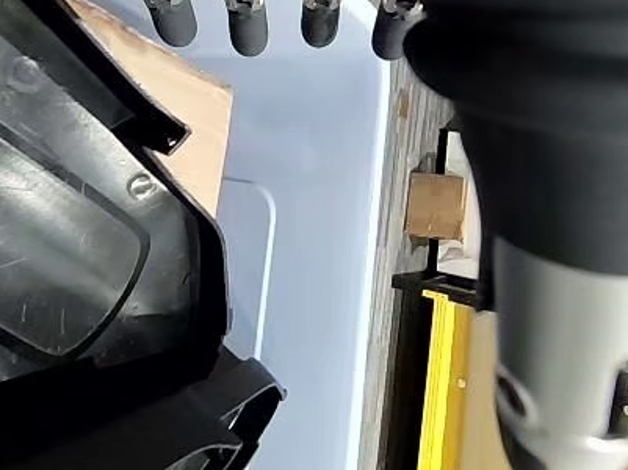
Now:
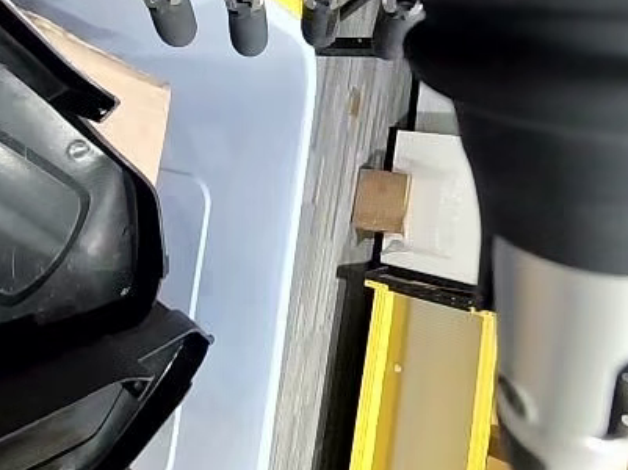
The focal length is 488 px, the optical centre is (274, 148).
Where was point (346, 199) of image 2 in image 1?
[399, 205]
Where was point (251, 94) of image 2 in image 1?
[316, 98]
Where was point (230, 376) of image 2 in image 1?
[309, 423]
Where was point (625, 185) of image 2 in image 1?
on the gripper
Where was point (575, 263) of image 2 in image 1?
on the gripper
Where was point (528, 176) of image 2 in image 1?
on the gripper
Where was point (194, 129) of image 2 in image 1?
[254, 139]
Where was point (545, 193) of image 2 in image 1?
on the gripper
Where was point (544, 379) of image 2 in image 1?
on the gripper
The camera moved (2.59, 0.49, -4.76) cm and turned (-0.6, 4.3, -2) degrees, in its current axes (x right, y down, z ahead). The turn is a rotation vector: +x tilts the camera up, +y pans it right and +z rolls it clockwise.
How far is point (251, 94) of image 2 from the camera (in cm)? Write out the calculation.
Match in image 1: (316, 98)
Lens distortion: small
Without the rotation = (316, 98) rotated by (0.6, -4.3, 2) degrees = (281, 94)
Parallax in x = 281 − 251 = 30 px
Pixels from centre = 281 − 274 = 7 px
Depth = (focal length × move right − pixels from centre × move ahead) / parallax = (488 × 2.59 − 7 × (-4.76)) / 30 = (1263.92 − (-33.32)) / 30 = 1297.24 / 30 = 43.2 cm
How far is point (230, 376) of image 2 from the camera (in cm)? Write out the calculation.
Match in image 1: (309, 423)
Lens distortion: small
Without the rotation = (309, 423) rotated by (0.6, -4.3, 2) degrees = (263, 416)
Parallax in y = 416 − 376 = 40 px
Pixels from centre = 416 − 148 = 268 px
Depth = (focal length × move down − pixels from centre × move ahead) / parallax = (488 × 0.49 − 268 × (-4.76)) / 40 = (239.12 − (-1275.68)) / 40 = 1514.8 / 40 = 37.9 cm
